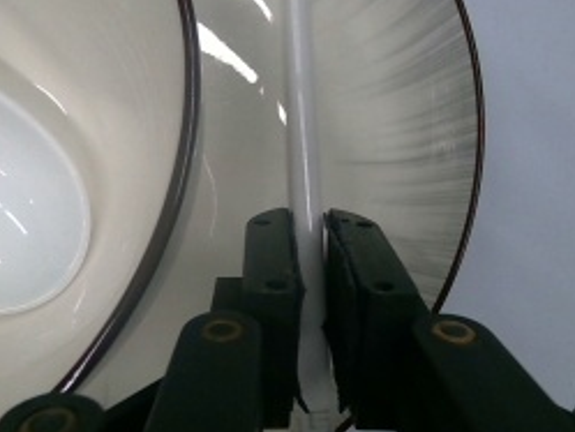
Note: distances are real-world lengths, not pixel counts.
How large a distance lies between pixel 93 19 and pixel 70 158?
3.4 cm

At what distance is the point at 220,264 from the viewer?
0.128m

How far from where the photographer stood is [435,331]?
0.227ft

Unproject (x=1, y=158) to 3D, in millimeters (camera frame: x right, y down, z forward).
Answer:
(-61, -12, 104)

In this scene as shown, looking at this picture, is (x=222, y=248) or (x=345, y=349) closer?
(x=345, y=349)

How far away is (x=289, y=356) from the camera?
76 mm

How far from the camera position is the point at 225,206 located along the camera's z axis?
0.430 ft

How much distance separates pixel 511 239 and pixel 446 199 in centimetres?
4.3

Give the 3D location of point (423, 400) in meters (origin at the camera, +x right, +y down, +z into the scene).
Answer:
(0.017, 0.024, 0.064)

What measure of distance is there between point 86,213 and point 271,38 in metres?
0.068

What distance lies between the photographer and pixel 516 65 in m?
0.157

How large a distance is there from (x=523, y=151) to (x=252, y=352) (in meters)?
0.122

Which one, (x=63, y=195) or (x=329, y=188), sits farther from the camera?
(x=329, y=188)

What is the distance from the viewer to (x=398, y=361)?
74mm

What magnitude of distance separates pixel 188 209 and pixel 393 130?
5.6cm

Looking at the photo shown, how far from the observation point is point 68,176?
4.26 inches

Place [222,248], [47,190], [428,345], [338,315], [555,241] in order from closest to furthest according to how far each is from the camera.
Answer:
[428,345] < [338,315] < [47,190] < [222,248] < [555,241]

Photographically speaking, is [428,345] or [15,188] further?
[15,188]

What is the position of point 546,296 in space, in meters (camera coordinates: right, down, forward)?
(0.076, 0.024, 0.149)

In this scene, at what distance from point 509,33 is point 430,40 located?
4.7cm

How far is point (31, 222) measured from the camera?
10.6cm

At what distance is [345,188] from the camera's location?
5.23 inches

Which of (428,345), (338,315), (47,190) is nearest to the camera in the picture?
(428,345)
